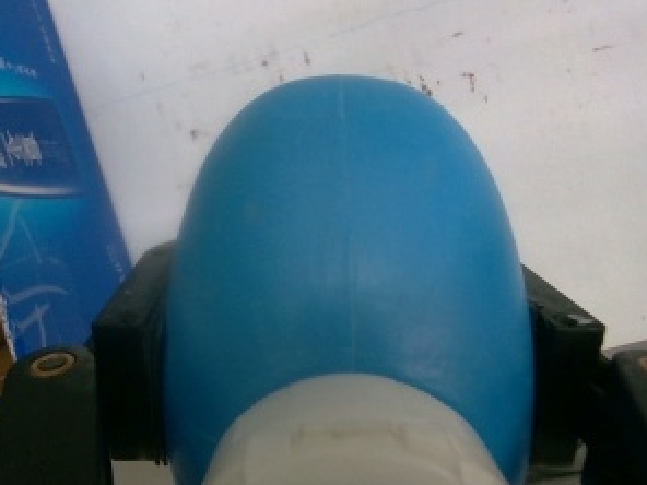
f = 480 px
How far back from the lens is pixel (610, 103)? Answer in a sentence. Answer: From the lens, pixel (610, 103) is about 381 millimetres away.
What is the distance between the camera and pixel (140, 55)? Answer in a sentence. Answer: The distance between the camera and pixel (140, 55) comes out to 347 millimetres.
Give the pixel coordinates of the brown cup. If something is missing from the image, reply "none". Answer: none
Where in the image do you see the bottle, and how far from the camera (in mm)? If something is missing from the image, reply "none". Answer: (346, 274), 68 millimetres
